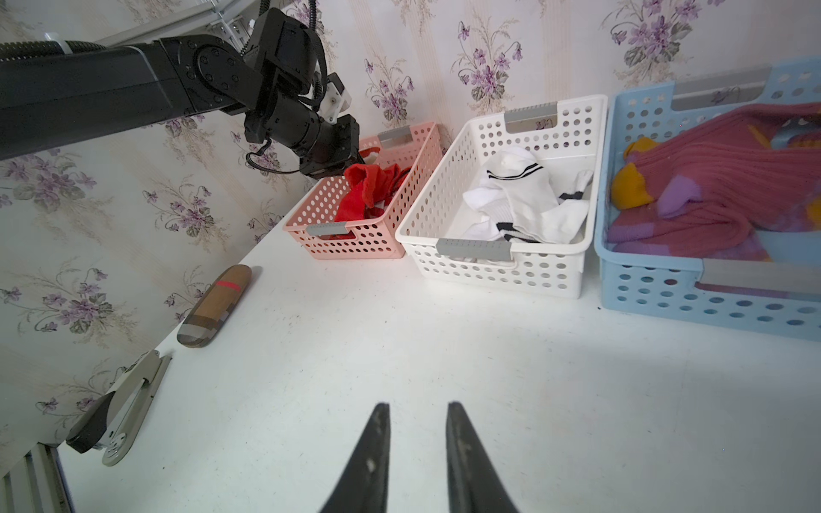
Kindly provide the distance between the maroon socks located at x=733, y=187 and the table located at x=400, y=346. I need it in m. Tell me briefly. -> My estimate is 0.345 meters.
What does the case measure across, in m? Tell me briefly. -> My estimate is 0.057 meters.
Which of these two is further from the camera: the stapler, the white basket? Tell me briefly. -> It's the stapler.
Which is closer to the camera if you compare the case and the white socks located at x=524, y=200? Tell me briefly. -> Pretty sure it's the white socks.
